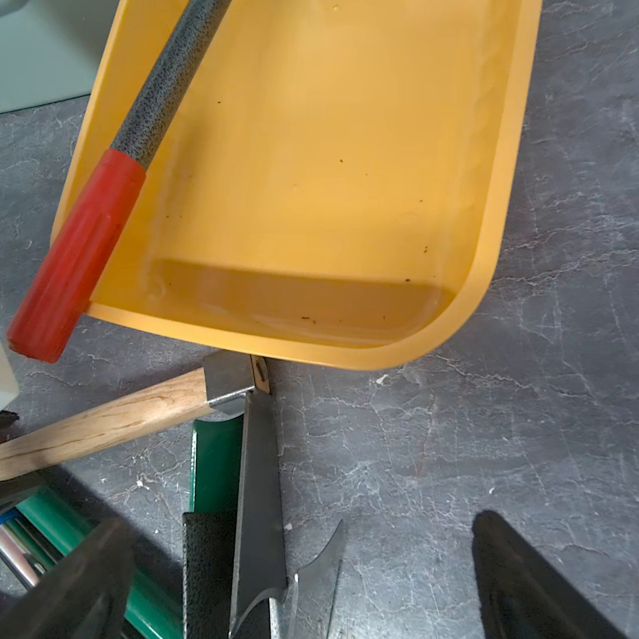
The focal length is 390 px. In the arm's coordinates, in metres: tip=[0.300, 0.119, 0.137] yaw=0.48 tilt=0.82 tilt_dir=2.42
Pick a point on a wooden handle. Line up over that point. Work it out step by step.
Wooden handle: at (168, 404)
Spot straight below the gripper: (383, 499)
Gap right in the picture ~ -0.119 m
Gap up in the picture ~ 0.046 m
Picture right, in the arm's axes = (cos(yaw), sin(yaw)) = (cos(0.48), sin(0.48)) = (0.887, 0.462)
Picture up, in the arm's axes = (-sin(yaw), cos(yaw)) = (-0.462, 0.887)
Move = gap right * picture right + gap up * picture up = -0.119 * (0.887, 0.462) + 0.046 * (-0.462, 0.887) = (-0.127, -0.014) m
Goal = tip + move = (0.300, 0.119) + (-0.127, -0.014) = (0.173, 0.105) m
Length of the move = sqrt((-0.127)**2 + (-0.014)**2) = 0.128 m
Lined up before moving (within 0.02 m)? 0.128 >= 0.02, so no
